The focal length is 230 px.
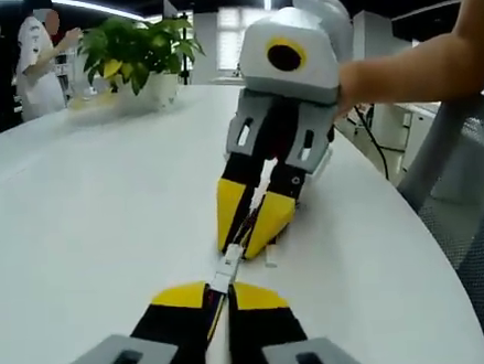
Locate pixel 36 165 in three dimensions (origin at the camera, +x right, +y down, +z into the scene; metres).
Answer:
(-0.354, -0.026, 0.284)

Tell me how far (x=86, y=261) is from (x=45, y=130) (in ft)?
2.117

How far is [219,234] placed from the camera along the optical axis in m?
0.156

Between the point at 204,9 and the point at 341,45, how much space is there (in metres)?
5.447

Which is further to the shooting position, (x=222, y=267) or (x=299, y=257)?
(x=299, y=257)

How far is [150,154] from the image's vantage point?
333mm

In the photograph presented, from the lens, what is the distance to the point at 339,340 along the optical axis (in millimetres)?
99

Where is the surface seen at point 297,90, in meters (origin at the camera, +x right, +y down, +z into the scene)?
(0.044, -0.070, 0.167)

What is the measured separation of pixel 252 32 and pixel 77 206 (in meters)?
0.227

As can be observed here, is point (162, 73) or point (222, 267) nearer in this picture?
point (222, 267)

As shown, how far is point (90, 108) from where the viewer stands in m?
0.532

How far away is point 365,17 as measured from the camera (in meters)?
3.228

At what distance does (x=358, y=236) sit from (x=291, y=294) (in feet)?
0.296

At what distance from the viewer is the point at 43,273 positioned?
115 millimetres

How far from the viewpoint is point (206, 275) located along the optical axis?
14.3cm

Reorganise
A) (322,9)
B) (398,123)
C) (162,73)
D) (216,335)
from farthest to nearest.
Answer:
(398,123), (162,73), (322,9), (216,335)

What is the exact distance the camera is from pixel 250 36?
0.139m
